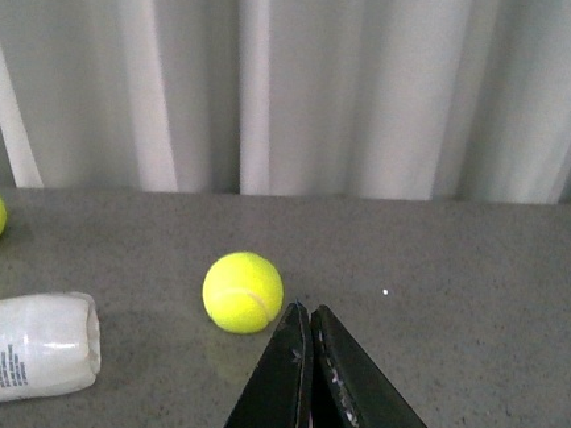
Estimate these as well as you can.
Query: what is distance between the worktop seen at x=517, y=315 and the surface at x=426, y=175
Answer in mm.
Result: About 210 mm
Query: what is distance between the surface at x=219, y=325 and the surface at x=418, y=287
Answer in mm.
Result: About 199 mm
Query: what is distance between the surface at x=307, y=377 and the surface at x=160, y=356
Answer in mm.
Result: About 376 mm
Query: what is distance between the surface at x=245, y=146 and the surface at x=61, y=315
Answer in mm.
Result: About 315 mm
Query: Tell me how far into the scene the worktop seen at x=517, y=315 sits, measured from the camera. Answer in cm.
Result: About 49.9 cm
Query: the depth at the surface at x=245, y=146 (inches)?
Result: About 24.6 in
